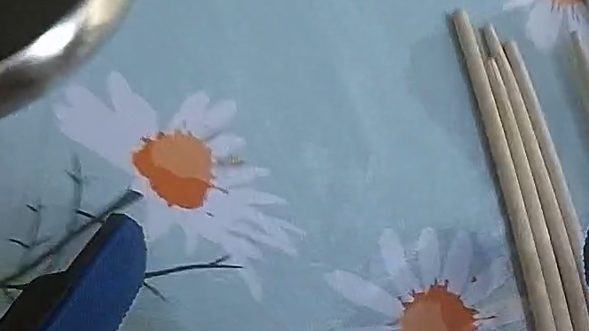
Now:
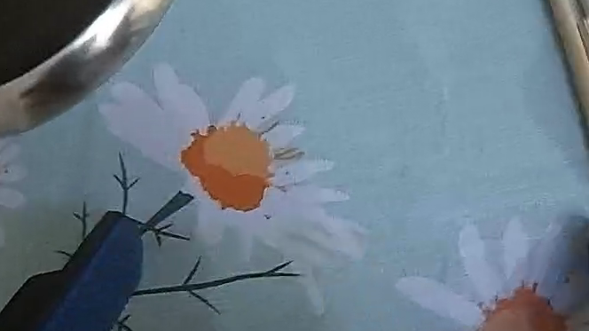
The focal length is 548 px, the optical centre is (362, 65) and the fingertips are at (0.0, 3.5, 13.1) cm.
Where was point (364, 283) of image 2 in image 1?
[297, 276]
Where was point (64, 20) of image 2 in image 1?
[27, 23]
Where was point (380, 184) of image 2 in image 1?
[312, 191]
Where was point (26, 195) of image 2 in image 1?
out of view
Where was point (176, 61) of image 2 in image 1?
[128, 72]
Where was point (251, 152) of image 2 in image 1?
[195, 157]
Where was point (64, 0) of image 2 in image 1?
[30, 4]
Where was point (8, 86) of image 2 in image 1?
out of view
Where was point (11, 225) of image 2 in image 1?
out of view
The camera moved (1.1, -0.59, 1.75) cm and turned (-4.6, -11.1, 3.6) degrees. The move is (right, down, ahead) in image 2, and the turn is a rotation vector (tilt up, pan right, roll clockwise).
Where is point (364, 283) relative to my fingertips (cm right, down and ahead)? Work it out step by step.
In image 1: (297, 276)
Lens distortion: noticeable, but triangulation still works here
Without the rotation = (297, 276) rotated by (4.6, 11.1, -3.6) degrees = (415, 227)
Disparity in y = 227 − 283 = -56 px
Pixels from centre = 227 − 65 = 162 px
Depth = (focal length × move down − pixels from centre × move ahead) ÷ disparity = (548 × (-0.59) − 162 × 1.75) ÷ (-56) = (-323.32 − 283.5) ÷ (-56) = -606.82 ÷ (-56) = 10.8 cm
Right of the camera ≈ 0.0 cm
Down from the camera ≈ 4.5 cm
Offset = (right, down, depth) − fingertips = (0.0, 4.5, 10.8) − (0.0, 3.5, 13.1) = (0.0, 1.0, -2.3) cm
Would closing now pinch that exact spot? yes
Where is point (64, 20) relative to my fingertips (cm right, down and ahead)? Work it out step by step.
In image 1: (27, 23)
Lens distortion: too large to triangulate
Estimated depth ≈ 12.5 cm
Right of the camera ≈ -7.6 cm
Down from the camera ≈ -1.2 cm
Offset = (right, down, depth) − fingertips = (-7.6, -1.2, 12.5) − (0.0, 3.5, 13.1) = (-7.6, -4.7, -0.6) cm
Would closing now pinch that exact spot? no
